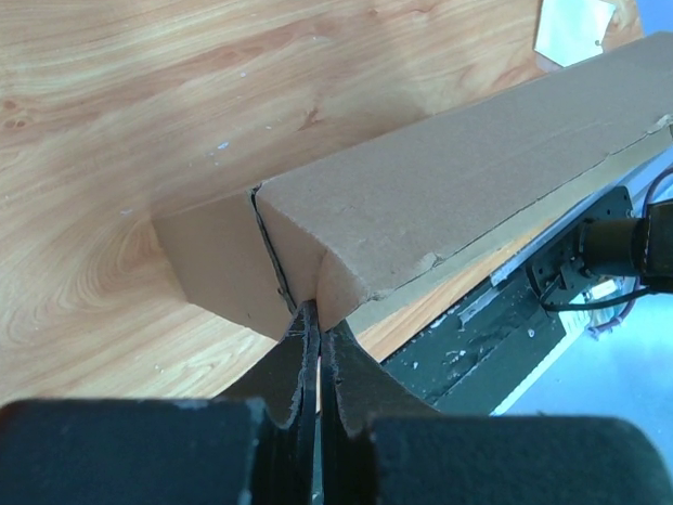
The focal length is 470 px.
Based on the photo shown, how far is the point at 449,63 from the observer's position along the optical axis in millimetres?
432

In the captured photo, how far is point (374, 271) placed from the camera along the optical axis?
12.2cm

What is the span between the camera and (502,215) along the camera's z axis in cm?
14.3

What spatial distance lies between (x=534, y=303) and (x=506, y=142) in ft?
1.156

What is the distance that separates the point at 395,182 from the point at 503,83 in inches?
14.60

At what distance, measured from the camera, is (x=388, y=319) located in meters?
0.400

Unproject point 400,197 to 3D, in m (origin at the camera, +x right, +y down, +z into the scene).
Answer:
(0.021, -0.018, 0.152)

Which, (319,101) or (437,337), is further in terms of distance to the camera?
(437,337)

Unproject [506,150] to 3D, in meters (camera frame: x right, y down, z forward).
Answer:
(0.064, -0.038, 0.177)

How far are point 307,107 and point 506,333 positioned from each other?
0.960 ft

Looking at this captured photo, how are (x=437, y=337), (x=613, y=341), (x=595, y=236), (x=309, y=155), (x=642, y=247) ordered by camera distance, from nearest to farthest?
1. (x=309, y=155)
2. (x=437, y=337)
3. (x=642, y=247)
4. (x=595, y=236)
5. (x=613, y=341)

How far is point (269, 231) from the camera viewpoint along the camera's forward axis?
155 millimetres

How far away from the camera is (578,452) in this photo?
32 millimetres

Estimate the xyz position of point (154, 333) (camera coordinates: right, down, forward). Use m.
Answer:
(-0.119, 0.053, 0.301)

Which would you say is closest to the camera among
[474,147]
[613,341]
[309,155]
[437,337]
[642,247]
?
[474,147]

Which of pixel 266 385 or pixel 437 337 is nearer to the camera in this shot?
pixel 266 385

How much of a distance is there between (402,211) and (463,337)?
1.069ft

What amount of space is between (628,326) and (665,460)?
8.51 inches

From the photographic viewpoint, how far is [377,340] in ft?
1.290

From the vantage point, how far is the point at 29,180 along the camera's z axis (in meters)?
0.264

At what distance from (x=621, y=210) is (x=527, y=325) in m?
0.206

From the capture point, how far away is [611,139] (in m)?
0.181

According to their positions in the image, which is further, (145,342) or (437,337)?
(437,337)
